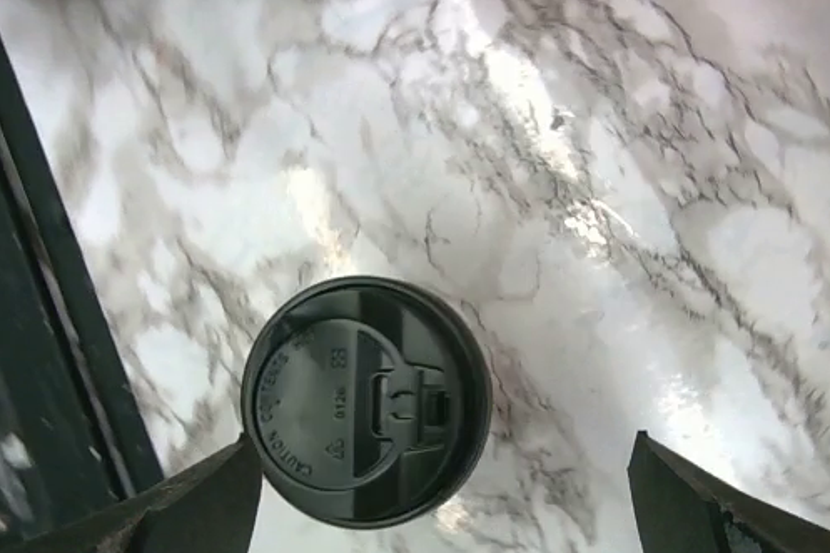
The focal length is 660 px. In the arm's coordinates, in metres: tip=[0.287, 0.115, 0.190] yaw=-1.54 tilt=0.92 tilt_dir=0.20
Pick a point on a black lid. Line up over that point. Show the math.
Black lid: at (366, 386)
Going straight down, the gripper lands at: (536, 424)
Gap right in the image ≈ -0.042 m
Gap up in the image ≈ 0.018 m
Image right, in the arm's axes = (cos(yaw), sin(yaw)) = (cos(-1.54), sin(-1.54)) = (0.031, -1.000)
Image up, in the arm's axes = (-sin(yaw), cos(yaw)) = (1.000, 0.031)
Move = gap right * image right + gap up * image up = -0.042 * (0.031, -1.000) + 0.018 * (1.000, 0.031) = (0.017, 0.043) m
New position = tip + move = (0.287, 0.115) + (0.017, 0.043) = (0.304, 0.158) m
Length of the move = sqrt(0.017^2 + 0.043^2) = 0.046 m
Lined up to begin with (within 0.02 m)? 0.046 >= 0.02, so no
